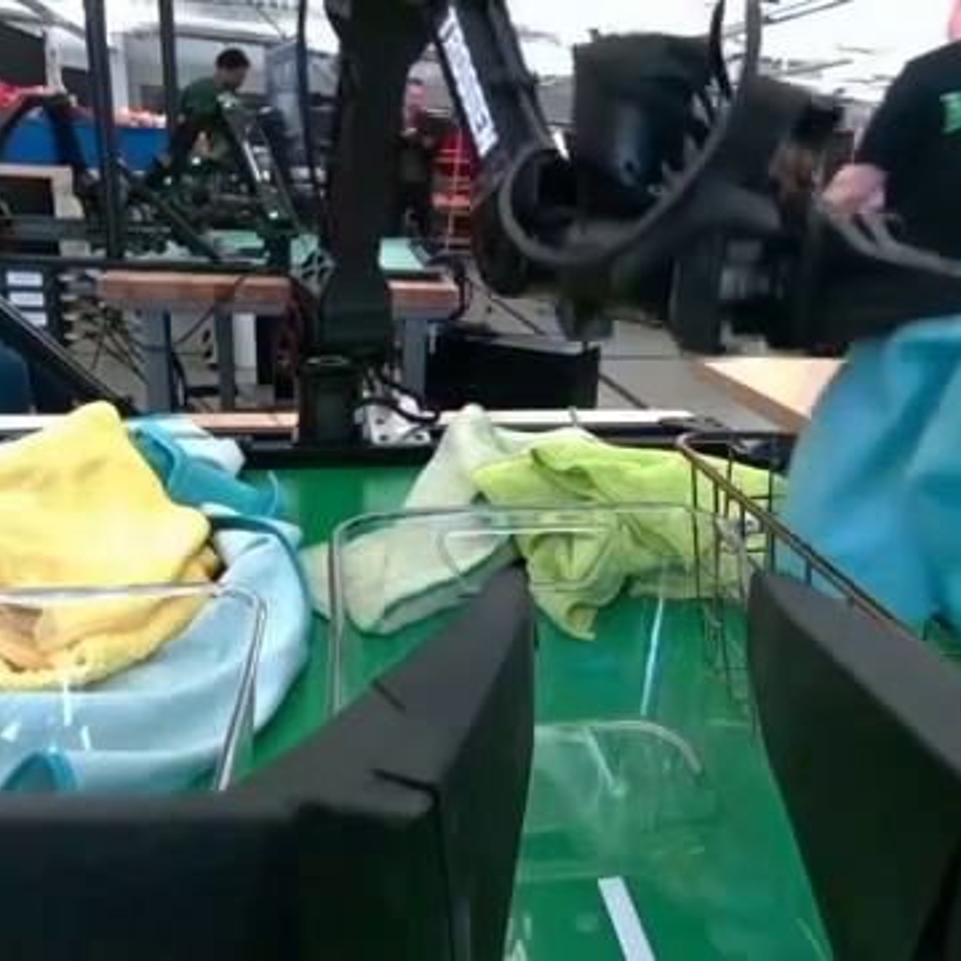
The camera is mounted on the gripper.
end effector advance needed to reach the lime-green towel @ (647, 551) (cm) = 40.0
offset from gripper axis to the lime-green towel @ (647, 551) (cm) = 4.9 right, 17.7 down
